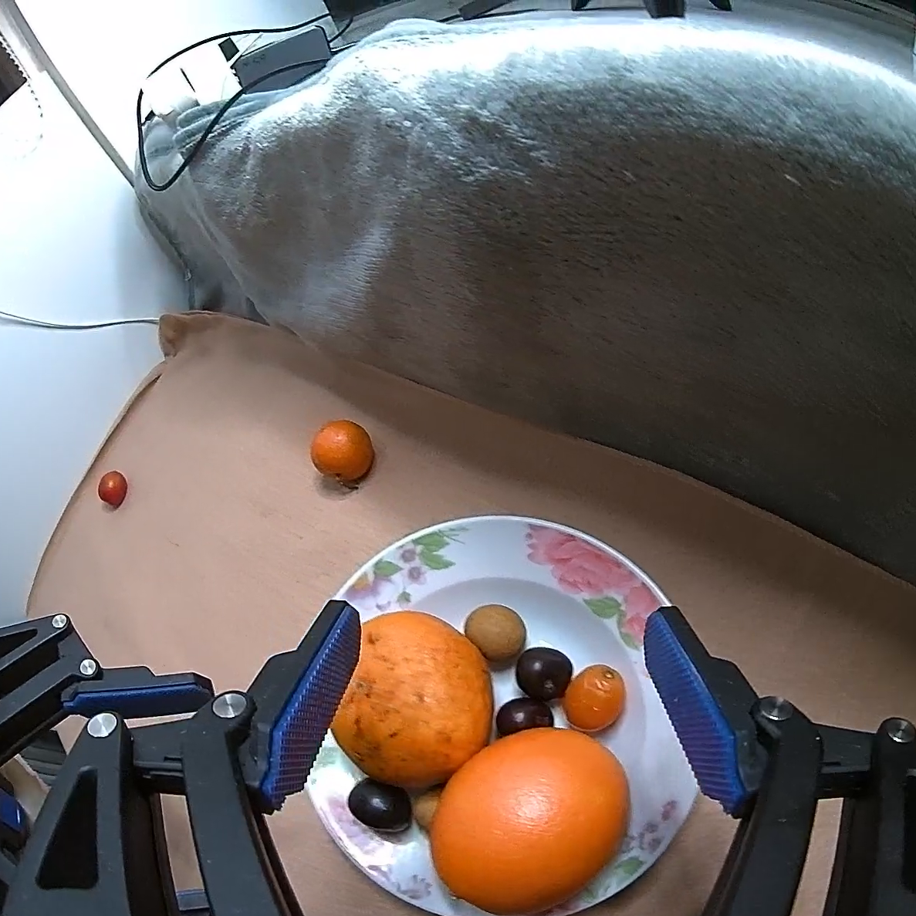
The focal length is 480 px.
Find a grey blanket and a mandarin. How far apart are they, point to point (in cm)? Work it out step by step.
Grey blanket: at (650, 231), depth ≈ 10.4 cm
Mandarin: at (342, 450), depth ≈ 25.3 cm
Difference in the image plane ≈ 13.3 cm
Depth difference = 25.3 - 10.4 = 14.9 cm
Distance = √(difference in the image plane² + depth difference²) = √(13.3² + 14.9²) = 20.0 cm
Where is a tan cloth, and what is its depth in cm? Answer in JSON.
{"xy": [226, 540], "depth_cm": 28.8}
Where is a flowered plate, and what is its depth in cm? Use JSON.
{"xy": [573, 556], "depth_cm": 19.2}
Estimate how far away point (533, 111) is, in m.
0.091
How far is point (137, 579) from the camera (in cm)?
30.1
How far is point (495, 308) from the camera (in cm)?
15.7
